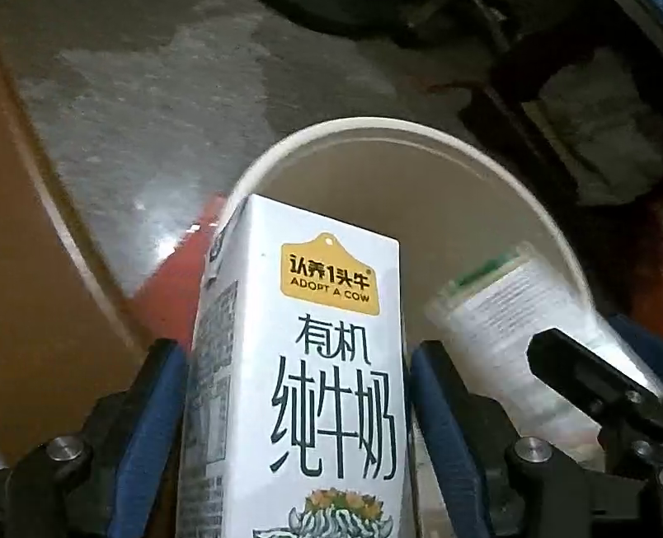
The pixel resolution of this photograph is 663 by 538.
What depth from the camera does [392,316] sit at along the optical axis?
0.115m

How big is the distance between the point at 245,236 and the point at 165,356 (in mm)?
32

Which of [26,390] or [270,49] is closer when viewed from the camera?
[26,390]

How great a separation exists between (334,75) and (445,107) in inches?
9.62

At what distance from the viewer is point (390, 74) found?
37.39 inches

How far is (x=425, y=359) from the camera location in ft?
0.352

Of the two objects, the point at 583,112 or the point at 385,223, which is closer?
the point at 385,223

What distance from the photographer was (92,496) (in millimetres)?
67

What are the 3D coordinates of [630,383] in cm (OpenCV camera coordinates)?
(9.6, 3.8, 14.0)

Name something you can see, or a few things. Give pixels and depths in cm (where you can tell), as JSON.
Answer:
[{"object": "white milk carton", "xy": [306, 460], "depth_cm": 9.3}, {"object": "medicine box", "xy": [504, 328]}, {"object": "cream bucket", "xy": [471, 163], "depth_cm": 34.4}]

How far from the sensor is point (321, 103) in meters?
0.835

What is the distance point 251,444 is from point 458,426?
0.038m

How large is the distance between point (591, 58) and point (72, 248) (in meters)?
0.893

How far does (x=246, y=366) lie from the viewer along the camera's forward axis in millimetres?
97

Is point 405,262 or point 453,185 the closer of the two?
point 453,185

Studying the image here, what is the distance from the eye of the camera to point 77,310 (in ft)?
0.404

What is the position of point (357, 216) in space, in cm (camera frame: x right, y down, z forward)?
(2.0, -4.0, 39.0)

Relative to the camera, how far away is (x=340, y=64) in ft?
2.965
